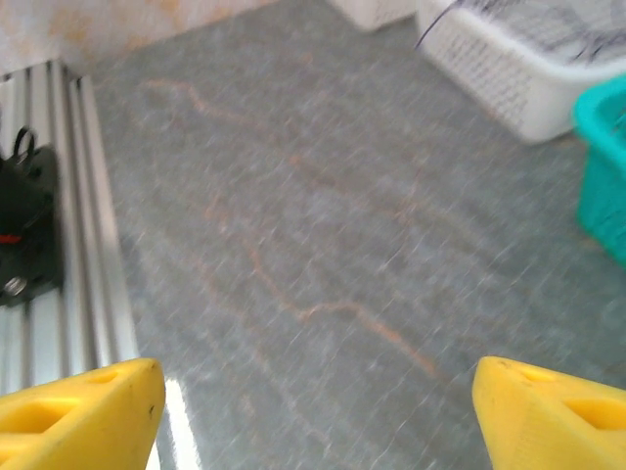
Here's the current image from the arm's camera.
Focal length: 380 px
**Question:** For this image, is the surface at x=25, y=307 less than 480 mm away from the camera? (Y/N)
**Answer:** Y

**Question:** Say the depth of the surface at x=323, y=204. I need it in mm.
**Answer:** ~352 mm

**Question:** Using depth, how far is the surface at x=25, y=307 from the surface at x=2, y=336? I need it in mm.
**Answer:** ~26 mm

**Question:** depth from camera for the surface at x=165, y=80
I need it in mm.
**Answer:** ~497 mm

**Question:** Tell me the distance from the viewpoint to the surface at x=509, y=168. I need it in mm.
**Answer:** ~349 mm

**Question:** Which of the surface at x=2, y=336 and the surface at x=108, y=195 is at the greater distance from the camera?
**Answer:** the surface at x=108, y=195

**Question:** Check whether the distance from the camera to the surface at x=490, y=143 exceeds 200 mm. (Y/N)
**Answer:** Y

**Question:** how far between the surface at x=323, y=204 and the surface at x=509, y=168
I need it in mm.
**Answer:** ~174 mm

